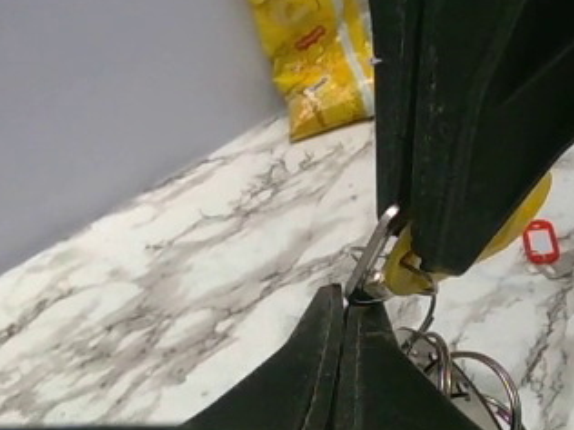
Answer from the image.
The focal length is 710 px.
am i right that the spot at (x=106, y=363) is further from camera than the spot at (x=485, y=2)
Yep.
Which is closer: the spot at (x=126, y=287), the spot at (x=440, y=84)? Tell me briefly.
The spot at (x=440, y=84), it seems.
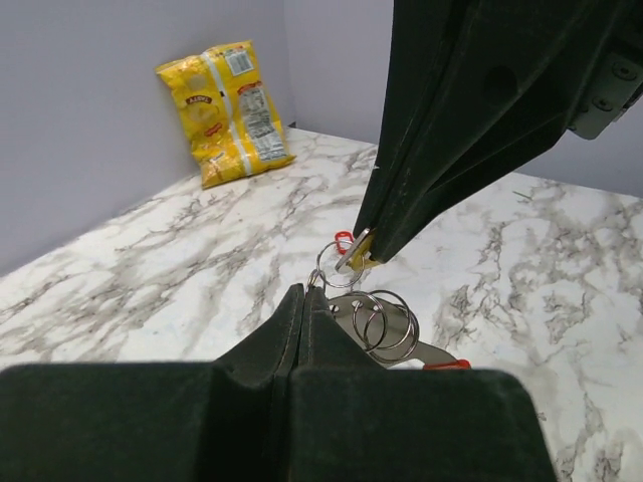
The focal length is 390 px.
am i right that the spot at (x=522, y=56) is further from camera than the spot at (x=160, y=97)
Nope.
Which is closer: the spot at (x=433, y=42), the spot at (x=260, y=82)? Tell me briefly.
The spot at (x=433, y=42), it seems.
